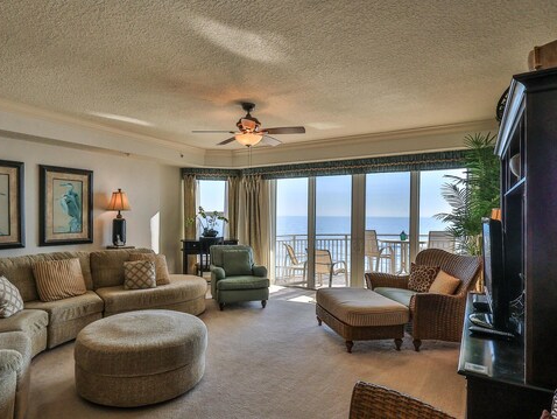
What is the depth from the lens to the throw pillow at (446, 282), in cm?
349.0
